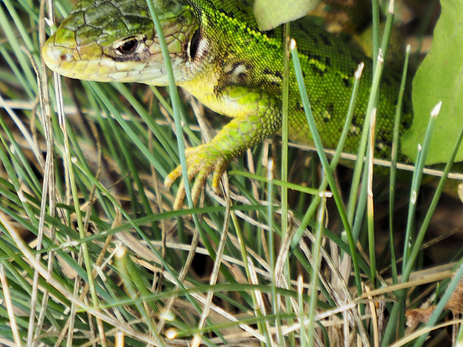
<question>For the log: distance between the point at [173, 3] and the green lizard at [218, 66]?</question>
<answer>1.3 centimeters</answer>
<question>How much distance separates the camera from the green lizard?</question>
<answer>11.4 centimeters or so.</answer>
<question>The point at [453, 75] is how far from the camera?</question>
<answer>I'd estimate 9.4 centimeters.</answer>
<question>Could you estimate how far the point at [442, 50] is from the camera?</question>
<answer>The depth is 9.6 centimeters.</answer>
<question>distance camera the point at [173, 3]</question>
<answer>Approximately 10.9 centimeters.</answer>
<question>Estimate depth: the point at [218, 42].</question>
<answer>I'd say 11.4 centimeters.</answer>
